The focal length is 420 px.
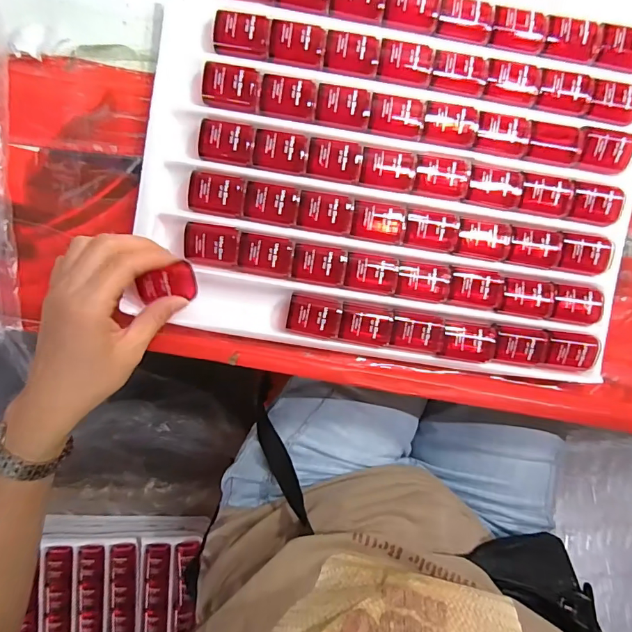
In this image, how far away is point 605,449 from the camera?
0.59 meters

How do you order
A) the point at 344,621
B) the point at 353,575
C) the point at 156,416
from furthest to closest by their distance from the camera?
the point at 156,416
the point at 353,575
the point at 344,621

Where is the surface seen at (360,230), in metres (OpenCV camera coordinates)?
(0.035, -0.069, 0.335)

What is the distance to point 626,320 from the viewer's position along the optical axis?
14.42 inches

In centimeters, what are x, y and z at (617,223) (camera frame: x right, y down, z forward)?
(24.8, -7.6, 34.5)

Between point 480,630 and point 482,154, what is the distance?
13.31 inches

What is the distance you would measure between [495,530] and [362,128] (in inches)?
15.57

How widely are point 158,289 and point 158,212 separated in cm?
7.0

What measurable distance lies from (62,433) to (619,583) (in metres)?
0.76

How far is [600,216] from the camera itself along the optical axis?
33.7 centimetres

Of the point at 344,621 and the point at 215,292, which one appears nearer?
the point at 344,621

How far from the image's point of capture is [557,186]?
0.33 meters

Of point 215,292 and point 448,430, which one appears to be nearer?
point 215,292

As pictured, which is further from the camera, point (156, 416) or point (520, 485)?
point (156, 416)

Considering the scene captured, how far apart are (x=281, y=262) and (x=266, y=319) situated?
0.165 ft

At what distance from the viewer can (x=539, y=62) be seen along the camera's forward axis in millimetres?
333

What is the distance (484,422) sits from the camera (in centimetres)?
42.8

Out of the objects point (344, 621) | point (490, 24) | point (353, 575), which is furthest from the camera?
point (490, 24)

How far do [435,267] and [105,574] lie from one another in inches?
24.35

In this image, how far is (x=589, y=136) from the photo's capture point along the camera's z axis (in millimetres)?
330

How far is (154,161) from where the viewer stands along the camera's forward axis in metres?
0.33

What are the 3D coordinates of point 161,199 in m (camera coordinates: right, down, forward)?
(-0.124, -0.094, 0.337)

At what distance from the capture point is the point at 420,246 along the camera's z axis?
0.34m
